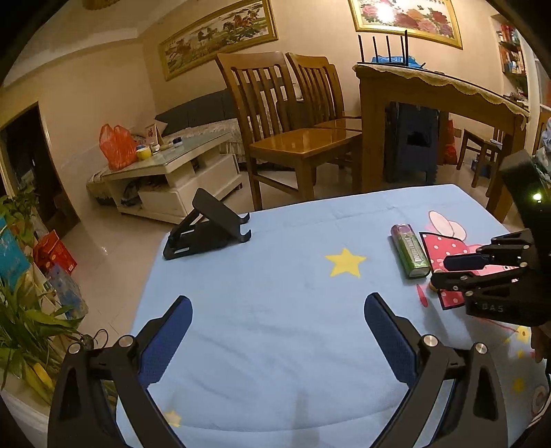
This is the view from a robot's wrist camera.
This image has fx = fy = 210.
Input: For this image, determine the depth of the surface at (250, 274). (in inches) Leave out the unit.
Output: 10.6
Input: Check which of the surface at (173, 126) and the surface at (317, 299) is farther from the camera.
Output: surface at (173, 126)
Input: If I'm looking through this camera, how far away is the surface at (208, 125)? (in inches) Leave out the unit.
Output: 86.5
Input: Camera distance of the surface at (356, 349)? (in inches) Leave out the unit.
Output: 6.7
Input: Identify whichever of the surface at (182, 69) and the surface at (400, 347) lies farther from the camera.
Output: surface at (182, 69)
Input: need distance the surface at (208, 125) to the surface at (356, 349)
(in inches) Leave out the unit.
Output: 104.7
